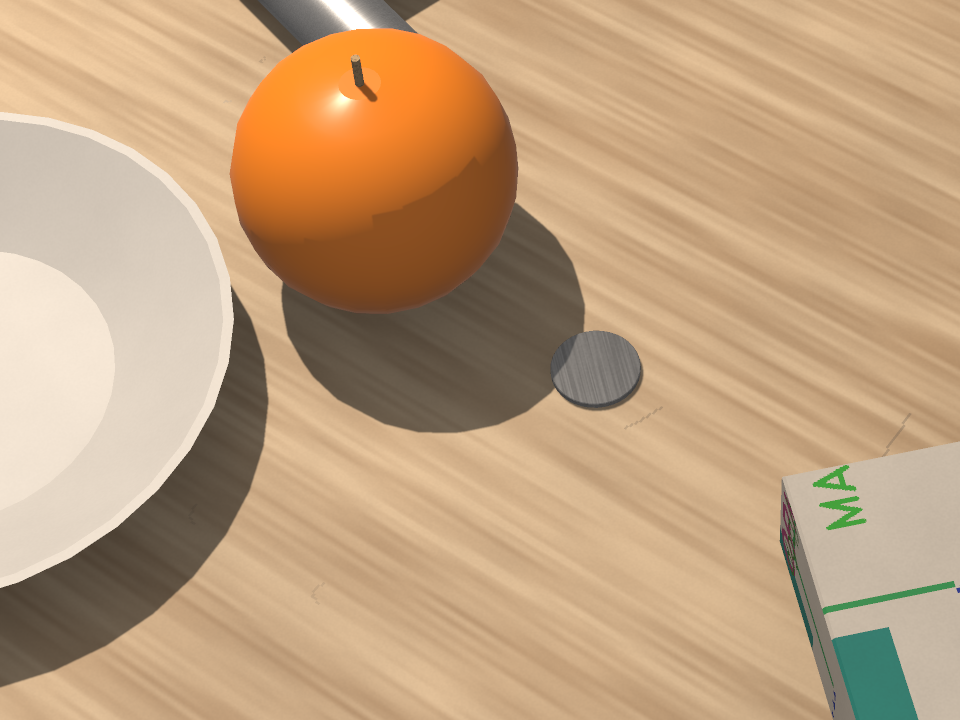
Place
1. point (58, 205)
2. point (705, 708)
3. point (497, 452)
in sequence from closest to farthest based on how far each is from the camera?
1. point (705, 708)
2. point (497, 452)
3. point (58, 205)

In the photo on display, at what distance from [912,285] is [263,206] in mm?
186

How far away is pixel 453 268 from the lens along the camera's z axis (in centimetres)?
71.7

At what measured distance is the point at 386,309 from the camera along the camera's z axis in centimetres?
72.5

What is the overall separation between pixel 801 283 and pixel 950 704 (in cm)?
15.9

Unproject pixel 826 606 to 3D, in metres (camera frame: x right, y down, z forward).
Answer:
(0.086, 0.061, 0.648)

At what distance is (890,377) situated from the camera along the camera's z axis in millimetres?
727

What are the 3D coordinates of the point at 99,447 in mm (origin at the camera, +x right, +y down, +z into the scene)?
(-105, 24, 725)

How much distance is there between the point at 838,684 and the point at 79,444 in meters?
0.224

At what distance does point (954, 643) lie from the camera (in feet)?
2.099

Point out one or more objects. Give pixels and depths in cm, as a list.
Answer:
- coin (595, 369): 73.3 cm

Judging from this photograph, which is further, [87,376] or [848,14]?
[848,14]

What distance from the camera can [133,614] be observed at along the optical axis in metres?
0.701

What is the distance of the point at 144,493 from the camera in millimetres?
695

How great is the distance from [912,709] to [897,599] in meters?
0.030

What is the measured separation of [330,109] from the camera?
0.702m

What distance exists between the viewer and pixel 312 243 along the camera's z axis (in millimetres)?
705

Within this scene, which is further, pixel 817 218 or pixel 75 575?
pixel 817 218
